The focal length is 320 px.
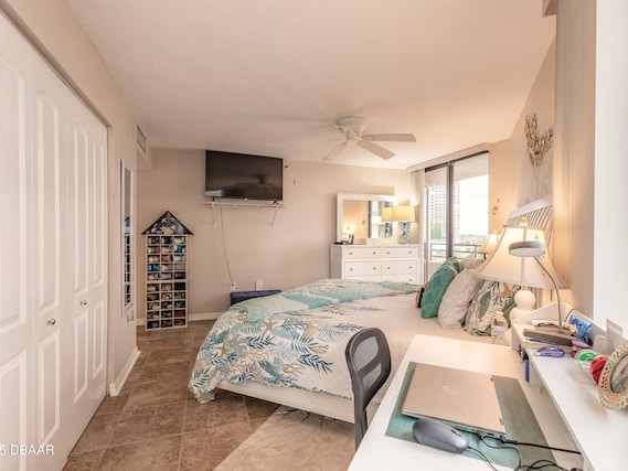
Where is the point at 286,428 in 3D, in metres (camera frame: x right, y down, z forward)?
(-0.18, 1.26, 2.09)

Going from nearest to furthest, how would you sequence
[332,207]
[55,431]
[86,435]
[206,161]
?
[55,431] < [86,435] < [206,161] < [332,207]

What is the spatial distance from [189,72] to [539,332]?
2.58 m

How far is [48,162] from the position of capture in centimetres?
153

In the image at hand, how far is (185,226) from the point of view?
4542 millimetres

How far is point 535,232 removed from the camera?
142cm

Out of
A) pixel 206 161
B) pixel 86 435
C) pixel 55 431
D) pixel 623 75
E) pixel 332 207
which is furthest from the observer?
pixel 332 207

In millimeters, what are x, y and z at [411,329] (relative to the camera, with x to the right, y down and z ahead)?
(628, 605, 2054)

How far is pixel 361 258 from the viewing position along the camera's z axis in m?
4.99

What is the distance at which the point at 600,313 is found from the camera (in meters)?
1.11

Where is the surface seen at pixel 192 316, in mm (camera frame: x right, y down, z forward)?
(-1717, 1142, 4564)

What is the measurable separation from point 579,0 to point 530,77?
4.08 ft

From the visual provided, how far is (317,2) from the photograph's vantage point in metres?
1.60

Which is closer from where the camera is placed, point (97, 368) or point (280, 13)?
point (280, 13)

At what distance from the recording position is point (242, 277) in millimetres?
4799

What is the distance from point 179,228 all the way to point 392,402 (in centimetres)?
393

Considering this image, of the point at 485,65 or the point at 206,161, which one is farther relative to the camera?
the point at 206,161

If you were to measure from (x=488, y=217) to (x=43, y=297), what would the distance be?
4384 mm

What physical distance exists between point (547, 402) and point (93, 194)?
2.59 meters

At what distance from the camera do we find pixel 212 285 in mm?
4657

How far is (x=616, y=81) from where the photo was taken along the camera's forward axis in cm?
108

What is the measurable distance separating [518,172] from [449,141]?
1.04 metres

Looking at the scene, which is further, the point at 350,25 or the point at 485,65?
the point at 485,65
